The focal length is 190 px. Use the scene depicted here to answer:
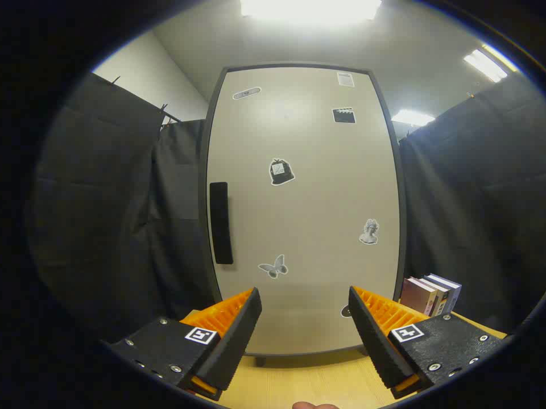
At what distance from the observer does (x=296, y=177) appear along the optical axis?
300 mm

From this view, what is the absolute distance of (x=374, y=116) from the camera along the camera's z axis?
0.984 feet

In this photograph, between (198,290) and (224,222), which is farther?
(198,290)

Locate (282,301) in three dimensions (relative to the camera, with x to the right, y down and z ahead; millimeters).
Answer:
(10, 197, 288)

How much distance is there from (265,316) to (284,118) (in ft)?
1.381

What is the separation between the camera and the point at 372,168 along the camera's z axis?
29.3 cm

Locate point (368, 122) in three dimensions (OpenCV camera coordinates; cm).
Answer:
(17.9, -19.0, 30.0)

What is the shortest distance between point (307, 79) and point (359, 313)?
0.461 meters

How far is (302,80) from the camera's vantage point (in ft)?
1.041

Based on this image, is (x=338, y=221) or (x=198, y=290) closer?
(x=338, y=221)

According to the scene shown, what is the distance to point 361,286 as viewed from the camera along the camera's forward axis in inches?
11.09

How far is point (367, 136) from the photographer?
0.978 feet

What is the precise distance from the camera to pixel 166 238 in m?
0.938

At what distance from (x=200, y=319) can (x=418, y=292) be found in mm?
539

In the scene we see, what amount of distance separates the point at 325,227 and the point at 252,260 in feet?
0.443

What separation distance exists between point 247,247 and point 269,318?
166mm

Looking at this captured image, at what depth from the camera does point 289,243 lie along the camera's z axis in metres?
0.294

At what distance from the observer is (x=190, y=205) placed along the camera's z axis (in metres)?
0.986

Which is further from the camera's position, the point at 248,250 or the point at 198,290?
the point at 198,290

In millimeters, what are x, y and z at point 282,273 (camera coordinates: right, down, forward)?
(12, 131, 291)

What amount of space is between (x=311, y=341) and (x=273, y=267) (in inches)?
8.56
